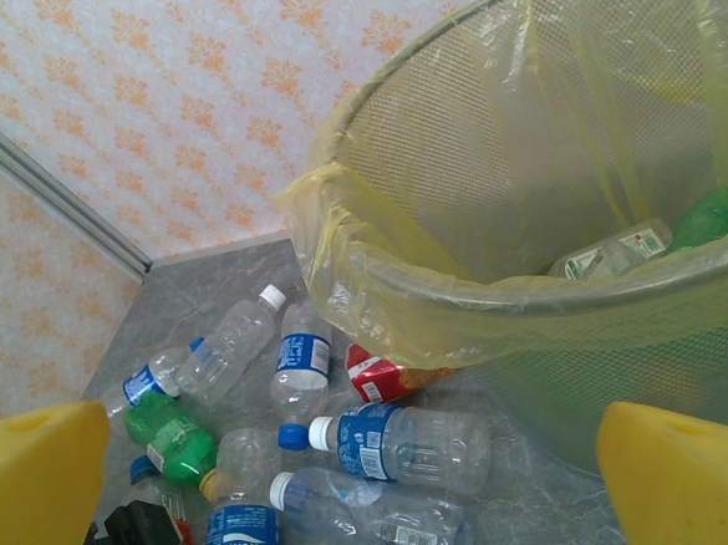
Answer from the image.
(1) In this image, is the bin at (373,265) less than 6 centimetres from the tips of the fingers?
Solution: No.
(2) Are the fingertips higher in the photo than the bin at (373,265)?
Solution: No.
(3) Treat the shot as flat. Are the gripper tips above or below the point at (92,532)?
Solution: Above.
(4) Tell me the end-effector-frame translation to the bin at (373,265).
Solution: 0.9 centimetres to the right, 3.1 centimetres down, 12.0 centimetres forward.
